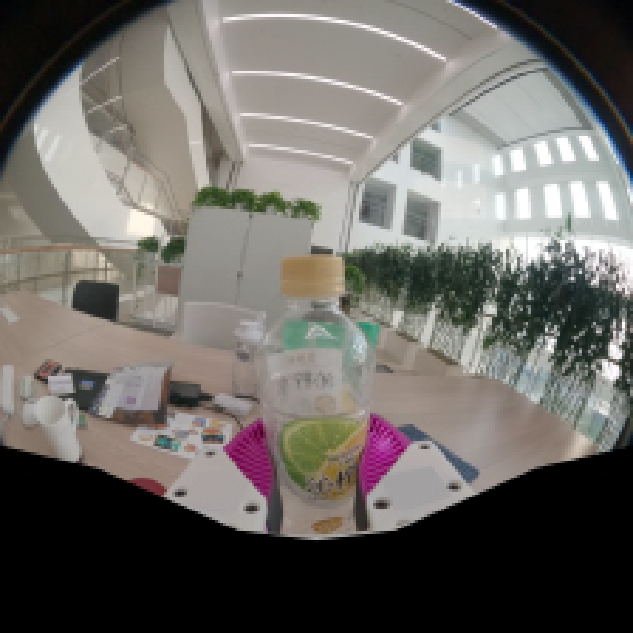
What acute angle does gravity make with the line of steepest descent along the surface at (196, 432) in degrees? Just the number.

89

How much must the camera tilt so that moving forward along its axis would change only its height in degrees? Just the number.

80

